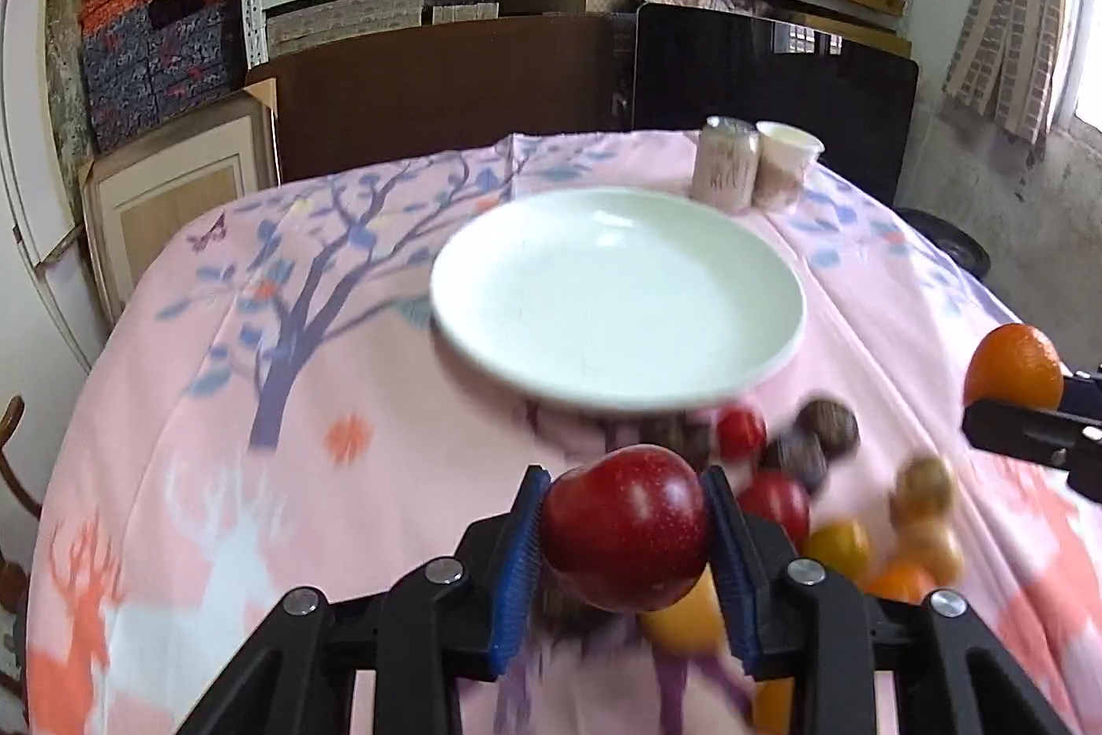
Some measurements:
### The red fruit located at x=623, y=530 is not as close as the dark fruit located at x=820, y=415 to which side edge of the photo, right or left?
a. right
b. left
a

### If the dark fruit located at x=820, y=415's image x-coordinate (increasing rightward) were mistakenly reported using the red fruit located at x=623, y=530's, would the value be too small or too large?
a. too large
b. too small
b

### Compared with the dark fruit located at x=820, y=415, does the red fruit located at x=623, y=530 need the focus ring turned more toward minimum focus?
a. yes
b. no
a

